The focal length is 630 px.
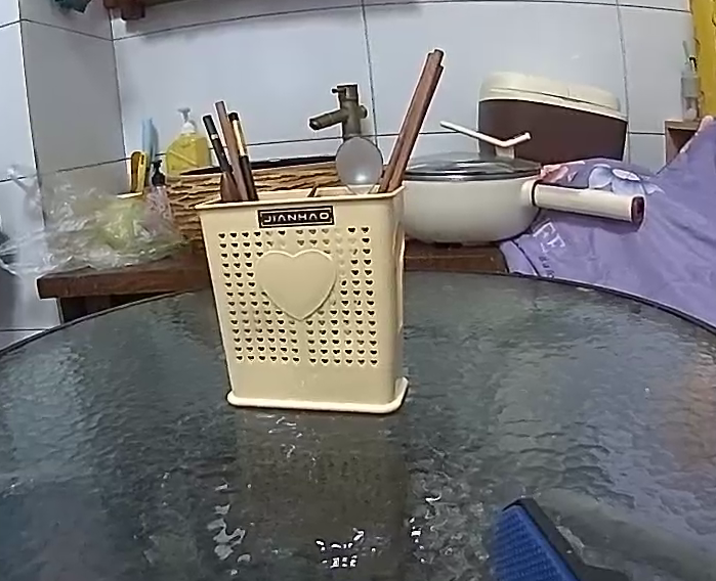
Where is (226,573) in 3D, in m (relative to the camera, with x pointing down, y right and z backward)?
(0.138, -0.060, -0.280)

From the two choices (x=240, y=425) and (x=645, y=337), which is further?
(x=645, y=337)

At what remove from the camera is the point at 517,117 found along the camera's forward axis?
1.125 m

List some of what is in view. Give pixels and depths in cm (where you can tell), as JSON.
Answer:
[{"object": "cream perforated utensil holder", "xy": [303, 304], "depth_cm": 43.9}, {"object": "pot", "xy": [463, 191], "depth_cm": 95.5}, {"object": "metal spoon", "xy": [359, 162], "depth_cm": 46.8}, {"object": "round glass table", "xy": [136, 482]}]

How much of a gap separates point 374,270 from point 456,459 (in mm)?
135

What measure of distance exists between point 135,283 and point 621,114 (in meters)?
0.969

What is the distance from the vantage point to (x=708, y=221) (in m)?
0.830

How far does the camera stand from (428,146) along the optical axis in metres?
1.384

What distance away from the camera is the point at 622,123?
1.139m

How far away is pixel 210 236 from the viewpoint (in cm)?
43.9

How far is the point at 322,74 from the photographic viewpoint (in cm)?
135.4

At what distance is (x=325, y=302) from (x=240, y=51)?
1.091 metres

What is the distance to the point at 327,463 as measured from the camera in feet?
1.267

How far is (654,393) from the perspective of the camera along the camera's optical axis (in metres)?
0.453

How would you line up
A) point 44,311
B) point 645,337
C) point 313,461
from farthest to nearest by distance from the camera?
point 44,311 → point 645,337 → point 313,461

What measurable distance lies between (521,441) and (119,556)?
0.259 metres

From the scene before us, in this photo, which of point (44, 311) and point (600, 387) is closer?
point (600, 387)

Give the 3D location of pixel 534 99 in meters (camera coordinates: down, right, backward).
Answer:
(-0.353, 0.338, -1.112)
